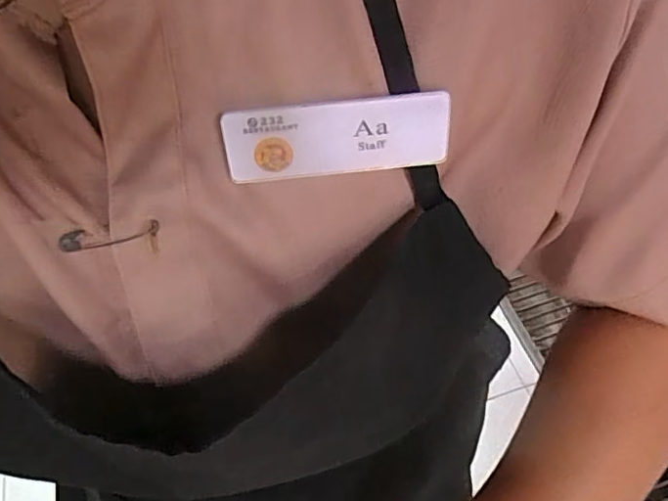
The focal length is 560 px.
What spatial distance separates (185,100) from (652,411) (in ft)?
0.806

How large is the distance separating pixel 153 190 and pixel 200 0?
0.212 feet

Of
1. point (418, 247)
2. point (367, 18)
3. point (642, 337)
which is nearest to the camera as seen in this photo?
point (367, 18)

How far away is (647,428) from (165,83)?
0.845ft

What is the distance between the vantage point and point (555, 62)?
18.9 centimetres

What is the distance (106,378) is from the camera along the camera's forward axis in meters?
0.234

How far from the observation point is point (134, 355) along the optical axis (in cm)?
21.9

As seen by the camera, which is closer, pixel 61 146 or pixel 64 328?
pixel 61 146

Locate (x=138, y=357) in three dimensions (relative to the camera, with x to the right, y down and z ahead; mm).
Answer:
(-77, 42, 220)

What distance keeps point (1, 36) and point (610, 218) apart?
238 mm

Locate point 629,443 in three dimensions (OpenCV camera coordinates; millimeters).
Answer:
(137, 90, 261)

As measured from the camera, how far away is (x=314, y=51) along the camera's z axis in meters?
0.180

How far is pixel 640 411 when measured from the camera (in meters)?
0.262

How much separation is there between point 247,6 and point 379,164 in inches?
2.62

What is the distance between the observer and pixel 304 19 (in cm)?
17.6

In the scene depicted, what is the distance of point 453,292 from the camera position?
245 mm

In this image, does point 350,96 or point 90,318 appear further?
point 90,318

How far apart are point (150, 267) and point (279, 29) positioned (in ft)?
0.310

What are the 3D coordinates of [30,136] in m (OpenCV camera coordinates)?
(-0.104, -0.039, 0.192)

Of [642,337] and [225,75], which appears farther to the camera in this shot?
[642,337]

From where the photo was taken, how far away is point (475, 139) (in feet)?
0.688

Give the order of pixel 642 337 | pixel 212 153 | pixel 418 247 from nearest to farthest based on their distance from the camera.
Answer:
pixel 212 153, pixel 418 247, pixel 642 337

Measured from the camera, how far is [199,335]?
0.216 meters
